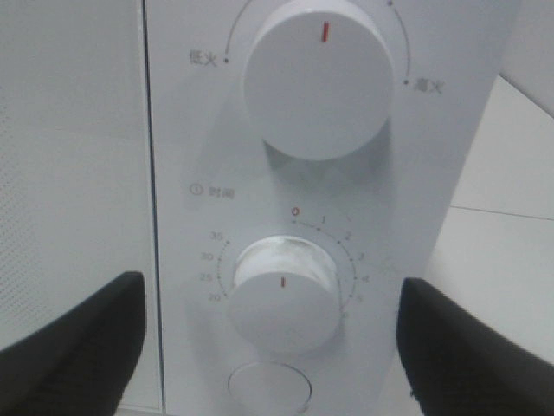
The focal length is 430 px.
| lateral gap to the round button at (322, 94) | right 1.0 cm |
